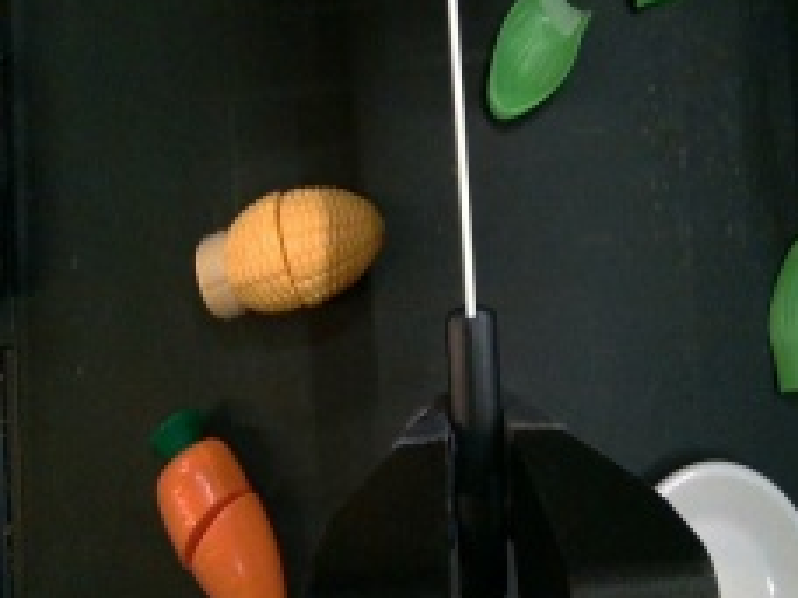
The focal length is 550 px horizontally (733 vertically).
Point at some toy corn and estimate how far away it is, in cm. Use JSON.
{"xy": [292, 250], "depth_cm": 21.7}
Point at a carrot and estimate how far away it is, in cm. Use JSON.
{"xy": [218, 526], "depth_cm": 21.7}
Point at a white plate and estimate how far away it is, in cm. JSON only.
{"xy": [743, 592], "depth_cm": 24.8}
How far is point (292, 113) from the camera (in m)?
0.255
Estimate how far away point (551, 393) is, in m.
0.252
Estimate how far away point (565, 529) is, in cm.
8.0
